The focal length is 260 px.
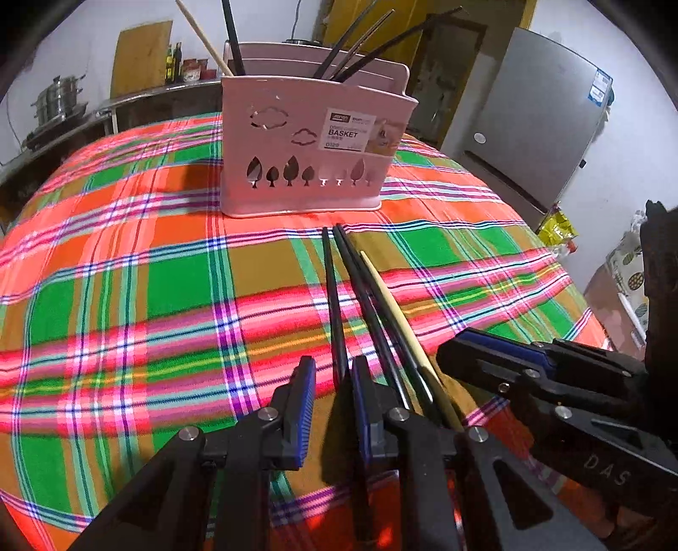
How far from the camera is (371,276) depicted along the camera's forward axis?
17.0 cm

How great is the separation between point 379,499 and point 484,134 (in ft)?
4.257

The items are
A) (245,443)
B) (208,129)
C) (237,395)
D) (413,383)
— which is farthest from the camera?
(208,129)

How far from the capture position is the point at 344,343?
0.139 meters

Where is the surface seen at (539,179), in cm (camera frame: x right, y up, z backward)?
(85.6, 49.4, -76.2)

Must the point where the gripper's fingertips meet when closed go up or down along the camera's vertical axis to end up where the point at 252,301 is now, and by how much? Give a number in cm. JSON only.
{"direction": "up", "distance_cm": 3.2}

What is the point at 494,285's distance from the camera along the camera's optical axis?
0.658 feet

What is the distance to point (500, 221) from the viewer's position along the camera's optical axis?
280 mm

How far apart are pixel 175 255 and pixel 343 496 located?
169 millimetres

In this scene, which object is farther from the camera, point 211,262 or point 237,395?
point 211,262

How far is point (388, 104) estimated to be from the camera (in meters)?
0.150

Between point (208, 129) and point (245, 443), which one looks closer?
point (245, 443)

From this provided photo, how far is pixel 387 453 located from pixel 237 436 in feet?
0.147

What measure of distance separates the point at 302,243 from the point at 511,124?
118.1 cm

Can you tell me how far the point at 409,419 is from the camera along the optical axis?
7.3 centimetres

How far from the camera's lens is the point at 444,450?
6.3 centimetres

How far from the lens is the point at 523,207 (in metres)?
0.864

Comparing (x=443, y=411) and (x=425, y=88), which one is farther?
(x=425, y=88)

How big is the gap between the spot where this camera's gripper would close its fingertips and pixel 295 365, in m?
0.021

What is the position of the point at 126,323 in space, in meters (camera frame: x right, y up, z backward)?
(-0.120, -0.015, -0.113)

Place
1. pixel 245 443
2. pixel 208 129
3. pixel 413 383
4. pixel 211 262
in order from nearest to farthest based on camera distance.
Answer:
pixel 245 443
pixel 413 383
pixel 211 262
pixel 208 129

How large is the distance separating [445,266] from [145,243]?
0.760ft

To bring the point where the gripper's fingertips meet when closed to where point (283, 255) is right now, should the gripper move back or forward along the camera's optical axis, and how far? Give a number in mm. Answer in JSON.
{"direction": "forward", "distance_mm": 38}

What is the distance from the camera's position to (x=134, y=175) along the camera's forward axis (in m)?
0.193

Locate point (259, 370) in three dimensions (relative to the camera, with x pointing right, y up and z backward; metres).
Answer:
(-0.037, -0.036, -0.120)

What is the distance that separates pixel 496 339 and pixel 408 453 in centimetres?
8.7

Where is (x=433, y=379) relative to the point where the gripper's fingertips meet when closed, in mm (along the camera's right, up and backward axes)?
(54, -11, -1)
